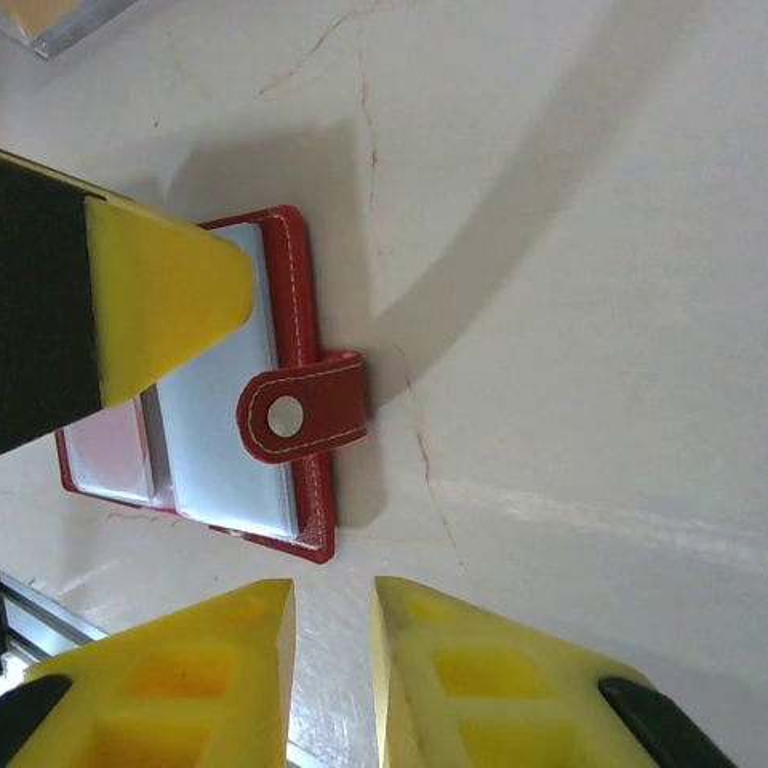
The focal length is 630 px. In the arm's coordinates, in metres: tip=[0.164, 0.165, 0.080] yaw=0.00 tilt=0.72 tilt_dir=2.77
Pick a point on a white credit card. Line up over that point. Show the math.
White credit card: pixel (226, 488)
Going straight down, the gripper lands at: (522, 475)
Offset right in the picture ≈ -0.094 m
Offset up in the picture ≈ -0.025 m
Picture right, in the arm's axes = (cos(yaw), sin(yaw)) = (cos(0.00), sin(0.00)) = (1.000, 0.000)
Picture up, in the arm's axes = (-sin(yaw), cos(yaw)) = (0.000, 1.000)
Move = offset right × picture right + offset up × picture up = -0.094 × (1.000, 0.000) + (-0.025) × (0.000, 1.000) = (-0.094, -0.025) m
Goal = tip + move = (0.164, 0.165) + (-0.094, -0.025) = (0.070, 0.140) m
Length of the move = √((-0.094)² + (-0.025)²) = 0.097 m
Lined up before moving (within 0.02 m)? 0.097 ≥ 0.02, so no
